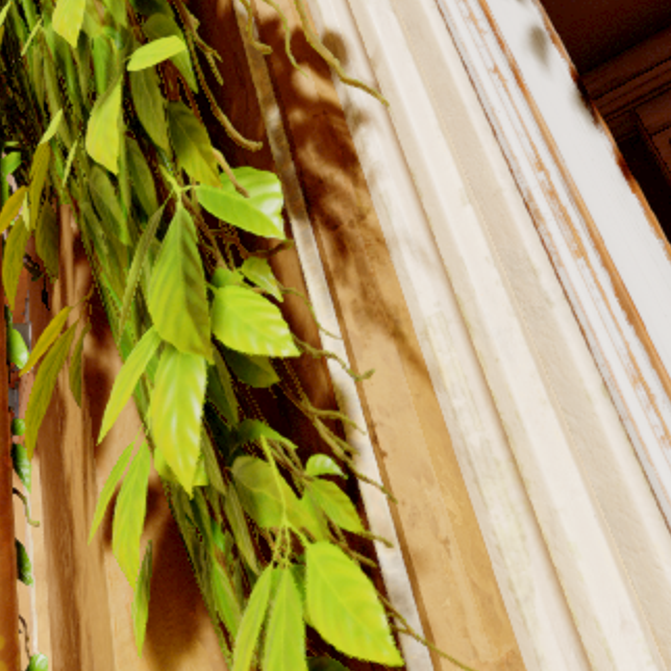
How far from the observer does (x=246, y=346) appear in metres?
0.82

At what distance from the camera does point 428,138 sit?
1.12 metres

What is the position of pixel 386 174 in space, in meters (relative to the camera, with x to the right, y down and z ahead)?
(0.10, -0.30, 1.18)

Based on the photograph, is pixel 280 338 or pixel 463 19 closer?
pixel 280 338

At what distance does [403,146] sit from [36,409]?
0.77m

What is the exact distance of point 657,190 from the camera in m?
3.87

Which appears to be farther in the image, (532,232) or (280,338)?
(532,232)

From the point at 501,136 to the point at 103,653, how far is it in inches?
42.7

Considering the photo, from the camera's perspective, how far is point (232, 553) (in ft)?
3.49

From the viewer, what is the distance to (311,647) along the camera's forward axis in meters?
0.93

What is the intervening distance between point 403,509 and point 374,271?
0.38m

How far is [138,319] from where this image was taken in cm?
119

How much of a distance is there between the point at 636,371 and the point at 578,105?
540 mm

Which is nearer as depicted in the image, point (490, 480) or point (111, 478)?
point (490, 480)

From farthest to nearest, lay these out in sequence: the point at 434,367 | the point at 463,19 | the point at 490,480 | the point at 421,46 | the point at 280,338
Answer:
the point at 421,46
the point at 463,19
the point at 434,367
the point at 490,480
the point at 280,338

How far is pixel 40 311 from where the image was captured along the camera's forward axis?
73.4 inches

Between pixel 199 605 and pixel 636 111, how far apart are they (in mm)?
3880

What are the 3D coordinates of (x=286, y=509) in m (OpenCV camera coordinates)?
(-0.06, 0.21, 0.92)

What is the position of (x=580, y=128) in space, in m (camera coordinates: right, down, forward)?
(0.46, -0.39, 1.17)

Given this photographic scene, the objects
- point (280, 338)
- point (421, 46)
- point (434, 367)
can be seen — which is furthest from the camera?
point (421, 46)

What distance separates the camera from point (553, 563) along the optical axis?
98 cm

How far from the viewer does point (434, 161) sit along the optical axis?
1.11 meters

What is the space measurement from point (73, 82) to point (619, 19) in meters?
3.54
